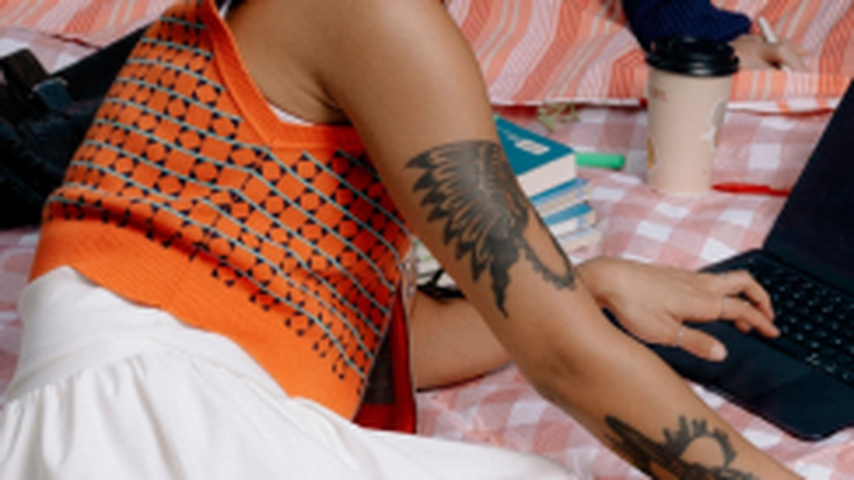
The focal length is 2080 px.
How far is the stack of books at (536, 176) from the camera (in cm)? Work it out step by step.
Opposite edges: (410, 267), (593, 209)
Actual size ≈ 33.0 cm
Apparent size = √((593 − 410)² + (267 − 209)²) = 192 px
Distance from the camera = focal length × actual size ÷ apparent size = 2080 × 33.0 ÷ 192 = 357.5 cm
